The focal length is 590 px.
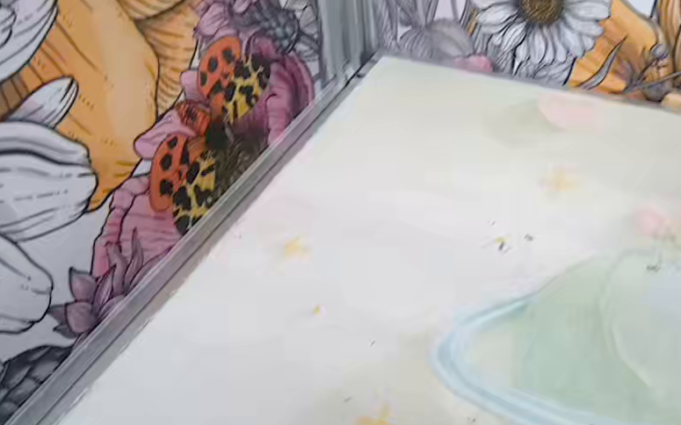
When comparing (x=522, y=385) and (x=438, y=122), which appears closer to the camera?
(x=522, y=385)

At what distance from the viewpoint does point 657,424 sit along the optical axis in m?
0.281

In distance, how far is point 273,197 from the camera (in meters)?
0.443

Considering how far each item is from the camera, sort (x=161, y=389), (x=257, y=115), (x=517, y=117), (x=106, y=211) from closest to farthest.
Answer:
1. (x=161, y=389)
2. (x=106, y=211)
3. (x=517, y=117)
4. (x=257, y=115)

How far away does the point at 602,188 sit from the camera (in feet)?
1.336

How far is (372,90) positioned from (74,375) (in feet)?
0.971

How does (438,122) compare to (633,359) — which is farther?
(438,122)

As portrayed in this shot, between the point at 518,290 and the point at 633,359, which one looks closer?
the point at 633,359

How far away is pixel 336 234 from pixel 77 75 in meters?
0.174

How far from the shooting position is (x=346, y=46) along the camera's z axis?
24.17 inches

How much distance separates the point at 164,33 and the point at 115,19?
39 mm

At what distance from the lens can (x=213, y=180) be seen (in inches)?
19.95

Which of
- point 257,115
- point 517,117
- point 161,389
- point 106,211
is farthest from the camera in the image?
point 257,115

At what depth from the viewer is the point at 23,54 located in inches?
13.49

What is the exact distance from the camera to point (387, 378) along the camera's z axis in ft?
1.068

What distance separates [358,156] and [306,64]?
156 millimetres

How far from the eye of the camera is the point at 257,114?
53.5cm

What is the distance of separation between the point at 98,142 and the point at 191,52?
0.092m

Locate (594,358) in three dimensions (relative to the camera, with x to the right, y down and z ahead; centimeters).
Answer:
(14.1, 7.6, 31.3)

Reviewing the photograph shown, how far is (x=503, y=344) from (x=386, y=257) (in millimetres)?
95

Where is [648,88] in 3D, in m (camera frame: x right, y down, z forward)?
(0.287, -0.109, 0.502)

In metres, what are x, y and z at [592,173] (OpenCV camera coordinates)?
(0.192, -0.028, 0.421)

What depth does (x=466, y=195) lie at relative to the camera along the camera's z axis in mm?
419
